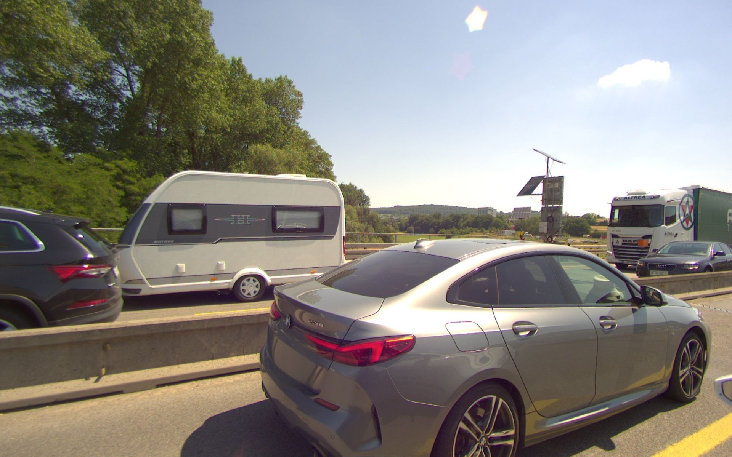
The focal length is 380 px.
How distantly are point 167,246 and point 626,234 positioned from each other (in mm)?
18427

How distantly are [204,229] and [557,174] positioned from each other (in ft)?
70.3

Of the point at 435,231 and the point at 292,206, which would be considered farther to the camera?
the point at 435,231

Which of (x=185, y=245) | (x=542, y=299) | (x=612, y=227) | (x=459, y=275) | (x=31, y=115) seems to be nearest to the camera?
(x=459, y=275)

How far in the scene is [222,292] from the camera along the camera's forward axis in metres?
8.06

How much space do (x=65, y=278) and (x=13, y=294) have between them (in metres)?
0.40

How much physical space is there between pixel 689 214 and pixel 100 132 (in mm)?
42411

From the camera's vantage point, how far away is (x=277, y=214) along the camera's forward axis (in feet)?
25.8

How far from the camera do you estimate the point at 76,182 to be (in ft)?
75.4

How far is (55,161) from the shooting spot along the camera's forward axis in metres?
26.3

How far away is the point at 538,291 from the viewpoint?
290 centimetres

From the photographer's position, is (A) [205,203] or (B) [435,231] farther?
(B) [435,231]

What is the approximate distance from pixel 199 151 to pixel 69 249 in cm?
5365

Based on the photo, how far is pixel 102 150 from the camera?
98.5 feet

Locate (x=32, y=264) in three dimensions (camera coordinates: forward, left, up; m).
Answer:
(3.57, 3.20, -0.30)

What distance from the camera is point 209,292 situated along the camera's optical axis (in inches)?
318

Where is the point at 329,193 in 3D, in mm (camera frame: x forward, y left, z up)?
(8415, 877, 810)

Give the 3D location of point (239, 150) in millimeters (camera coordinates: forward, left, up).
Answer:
(51538, 17723, 10698)

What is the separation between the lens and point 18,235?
3593 millimetres

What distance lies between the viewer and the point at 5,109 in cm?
3131

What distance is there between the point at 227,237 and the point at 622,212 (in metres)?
19.8

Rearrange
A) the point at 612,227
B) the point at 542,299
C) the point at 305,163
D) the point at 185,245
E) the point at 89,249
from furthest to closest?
the point at 305,163 > the point at 612,227 > the point at 185,245 > the point at 89,249 > the point at 542,299

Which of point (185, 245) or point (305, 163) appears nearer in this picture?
point (185, 245)
